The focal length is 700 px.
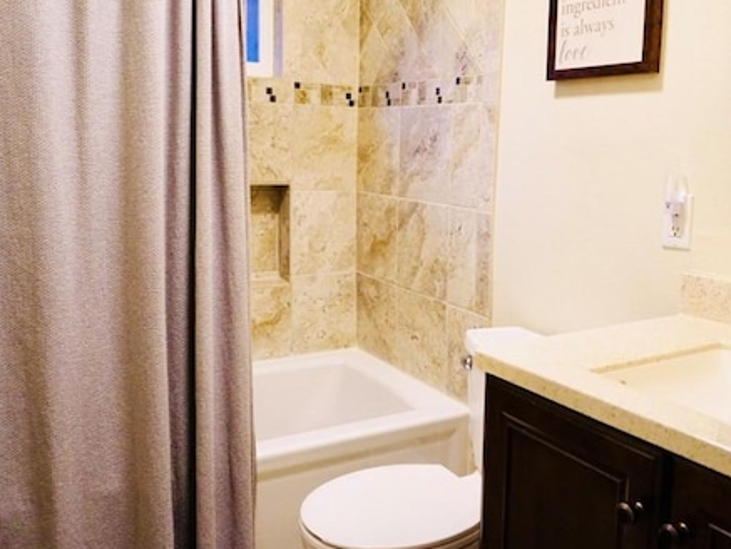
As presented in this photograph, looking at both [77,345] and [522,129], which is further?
[522,129]

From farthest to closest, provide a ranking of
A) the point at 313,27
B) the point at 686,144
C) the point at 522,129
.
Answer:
the point at 313,27 > the point at 522,129 > the point at 686,144

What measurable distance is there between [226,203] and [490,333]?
763 mm

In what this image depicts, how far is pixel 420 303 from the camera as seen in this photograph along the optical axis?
2.56 m

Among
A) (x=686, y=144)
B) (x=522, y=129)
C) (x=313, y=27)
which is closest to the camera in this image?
(x=686, y=144)

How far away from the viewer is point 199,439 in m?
1.70

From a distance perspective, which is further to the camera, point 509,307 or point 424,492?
point 509,307

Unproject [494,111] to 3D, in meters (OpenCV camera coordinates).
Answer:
(0.39, -0.50, 2.09)

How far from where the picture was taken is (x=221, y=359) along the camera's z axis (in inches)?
69.4

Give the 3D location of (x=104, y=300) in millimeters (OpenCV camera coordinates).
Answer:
(-575, 56, 1613)

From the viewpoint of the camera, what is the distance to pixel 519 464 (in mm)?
1207

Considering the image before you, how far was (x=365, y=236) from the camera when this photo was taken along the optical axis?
2914mm

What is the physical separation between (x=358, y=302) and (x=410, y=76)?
3.26 ft

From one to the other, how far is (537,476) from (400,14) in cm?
191

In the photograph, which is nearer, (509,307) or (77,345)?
(77,345)

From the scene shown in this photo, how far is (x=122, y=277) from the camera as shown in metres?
1.62

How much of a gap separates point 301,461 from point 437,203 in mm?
960

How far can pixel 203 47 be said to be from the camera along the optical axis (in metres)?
1.64

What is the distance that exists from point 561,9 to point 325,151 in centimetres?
128

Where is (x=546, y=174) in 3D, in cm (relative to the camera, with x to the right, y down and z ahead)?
(50, -28, 191)

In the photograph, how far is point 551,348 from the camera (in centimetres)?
125

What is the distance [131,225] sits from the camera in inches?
63.5

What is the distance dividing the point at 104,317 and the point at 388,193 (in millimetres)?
1354
